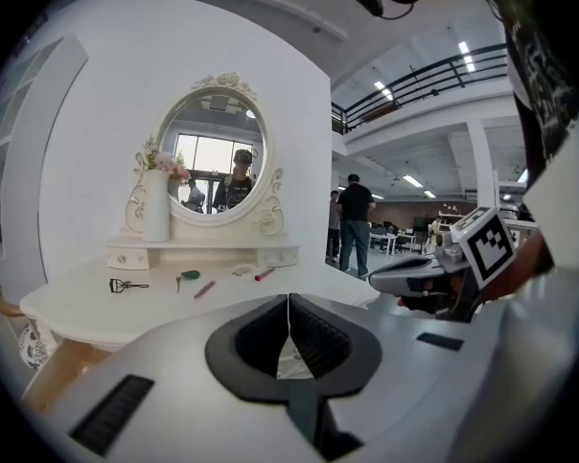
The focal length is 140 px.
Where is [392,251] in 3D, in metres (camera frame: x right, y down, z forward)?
(3.919, 0.783, 4.826)

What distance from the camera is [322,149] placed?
0.764m

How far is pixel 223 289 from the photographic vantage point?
1.148 feet

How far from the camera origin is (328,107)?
2.489 feet

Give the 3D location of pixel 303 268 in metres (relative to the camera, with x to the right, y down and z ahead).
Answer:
(0.055, 0.148, 0.560)

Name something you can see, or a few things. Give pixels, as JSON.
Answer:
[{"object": "curler", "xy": [122, 286]}]

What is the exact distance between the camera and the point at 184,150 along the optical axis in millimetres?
465

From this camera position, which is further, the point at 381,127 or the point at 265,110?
the point at 381,127

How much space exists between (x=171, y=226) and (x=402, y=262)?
68.0 cm

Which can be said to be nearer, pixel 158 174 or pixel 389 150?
pixel 158 174

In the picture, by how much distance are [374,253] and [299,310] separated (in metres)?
5.647

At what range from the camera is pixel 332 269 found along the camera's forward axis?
0.567 meters

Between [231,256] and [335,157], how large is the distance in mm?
3339

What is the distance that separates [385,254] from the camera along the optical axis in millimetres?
4670

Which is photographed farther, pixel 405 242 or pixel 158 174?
pixel 405 242

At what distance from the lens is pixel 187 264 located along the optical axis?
18.33 inches

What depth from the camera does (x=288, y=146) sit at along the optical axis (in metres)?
0.643

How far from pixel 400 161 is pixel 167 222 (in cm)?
444.5
